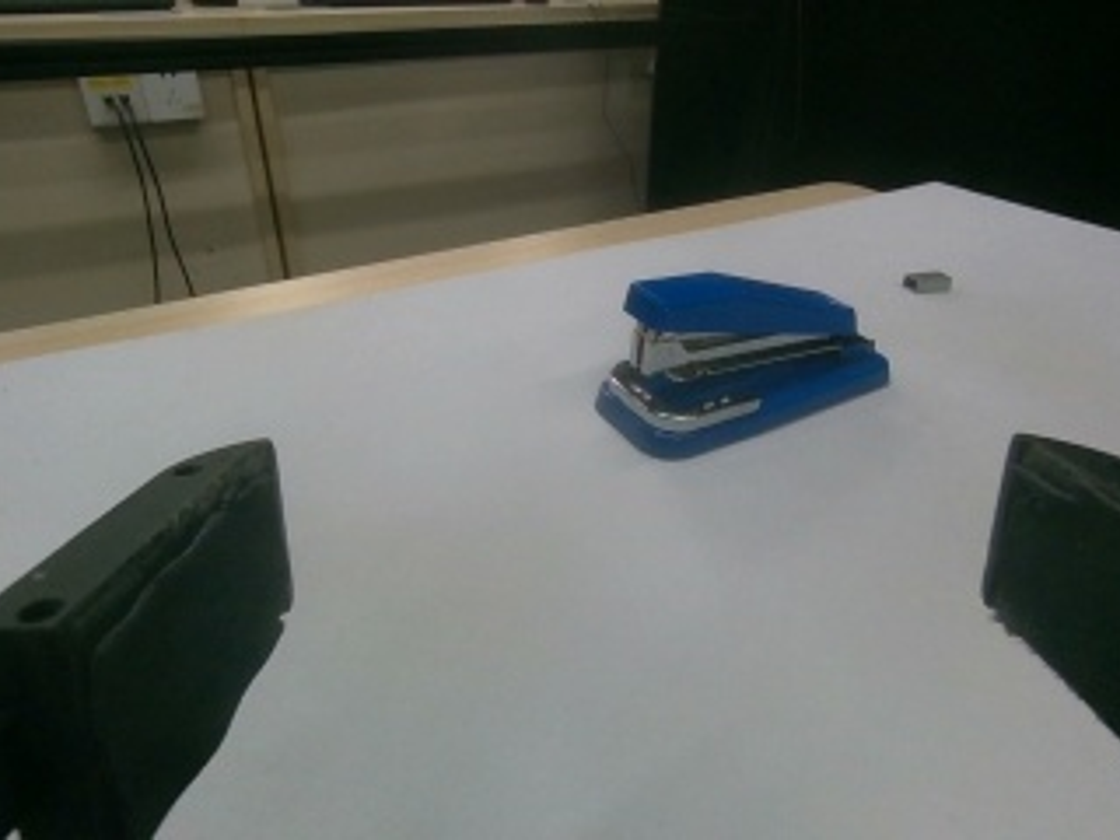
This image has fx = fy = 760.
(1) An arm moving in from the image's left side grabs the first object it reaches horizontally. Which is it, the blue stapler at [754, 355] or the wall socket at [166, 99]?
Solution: The wall socket
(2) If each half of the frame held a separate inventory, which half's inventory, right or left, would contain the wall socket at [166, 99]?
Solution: Left
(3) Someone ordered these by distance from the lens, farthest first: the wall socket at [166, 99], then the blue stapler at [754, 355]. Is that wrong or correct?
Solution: Correct
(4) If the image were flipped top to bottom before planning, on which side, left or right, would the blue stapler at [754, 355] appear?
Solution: Right
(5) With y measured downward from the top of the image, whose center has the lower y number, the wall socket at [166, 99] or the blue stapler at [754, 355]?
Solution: The wall socket
